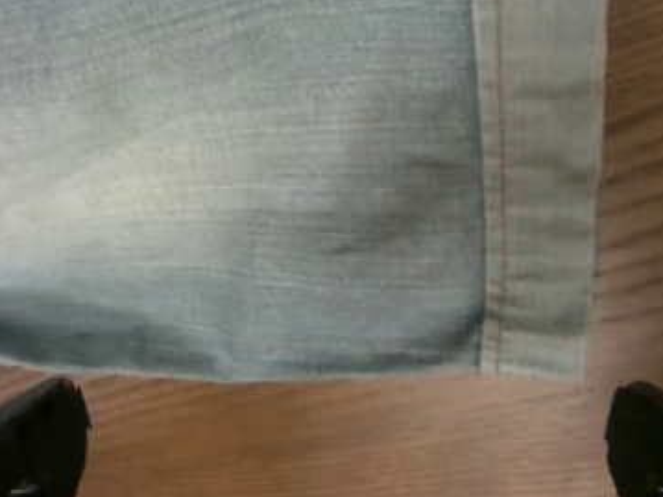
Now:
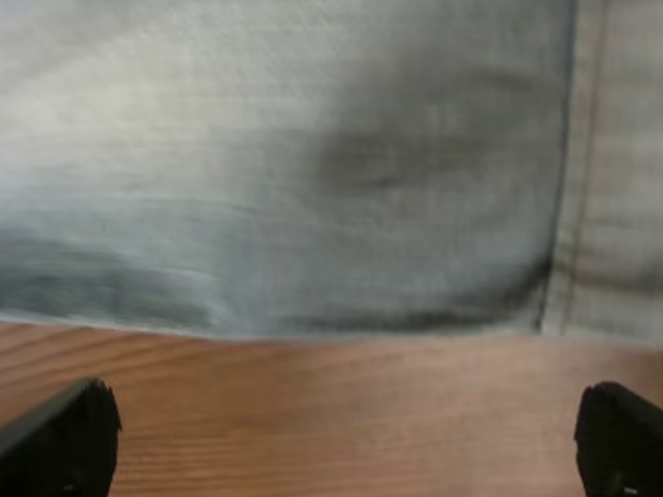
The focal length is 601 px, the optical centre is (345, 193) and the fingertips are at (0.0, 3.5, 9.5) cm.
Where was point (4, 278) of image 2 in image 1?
[50, 335]
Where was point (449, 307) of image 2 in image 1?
[406, 350]
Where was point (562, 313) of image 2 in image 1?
[495, 353]
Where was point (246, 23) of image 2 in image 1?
[227, 128]
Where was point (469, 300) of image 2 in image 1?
[421, 344]
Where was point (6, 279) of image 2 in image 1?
[51, 336]
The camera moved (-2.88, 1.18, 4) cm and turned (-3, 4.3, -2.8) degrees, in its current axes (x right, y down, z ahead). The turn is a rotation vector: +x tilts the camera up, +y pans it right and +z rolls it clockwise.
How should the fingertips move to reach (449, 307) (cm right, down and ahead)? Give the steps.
Same point in image 1: (406, 350)
Lens distortion: small
Without the rotation = (406, 350) rotated by (3, -4.3, 2.8) degrees = (353, 318)
Disparity in x = 353 − 449 = -96 px
Pixels from centre = 353 − 345 = 8 px
Depth = (focal length × move right − pixels from centre × move ahead) ÷ disparity = (601 × (-2.88) − 8 × 4) ÷ (-96) = (-1730.88 − 32) ÷ (-96) = -1762.88 ÷ (-96) = 18.4 cm
Right of the camera = (x − centre x) × depth ÷ focal length = (449 − 345) × 18.4 ÷ 601 = 3.2 cm
Down from the camera = (y − centre y) × depth ÷ focal length = (307 − 193) × 18.4 ÷ 601 = 3.5 cm
Offset = (right, down, depth) − fingertips = (3.2, 3.5, 18.4) − (0.0, 3.5, 9.5) = (3.2, 0.0, 8.9) cm
If I closed now, would that point be between the fingertips? no
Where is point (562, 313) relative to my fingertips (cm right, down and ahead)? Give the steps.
Same point in image 1: (495, 353)
Lens distortion: small
Without the rotation = (495, 353) rotated by (3, -4.3, 2.8) degrees = (439, 323)
Disparity in x = 439 − 562 = -123 px
Pixels from centre = 439 − 345 = 94 px
Depth = (focal length × move right − pixels from centre × move ahead) ÷ disparity = (601 × (-2.88) − 94 × 4) ÷ (-123) = (-1730.88 − 376) ÷ (-123) = -2106.88 ÷ (-123) = 17.1 cm
Right of the camera = (x − centre x) × depth ÷ focal length = (562 − 345) × 17.1 ÷ 601 = 6.2 cm
Down from the camera = (y − centre y) × depth ÷ focal length = (313 − 193) × 17.1 ÷ 601 = 3.4 cm
Offset = (right, down, depth) − fingertips = (6.2, 3.4, 17.1) − (0.0, 3.5, 9.5) = (6.2, -0.1, 7.6) cm
If I closed now, would that point be between the fingertips? no
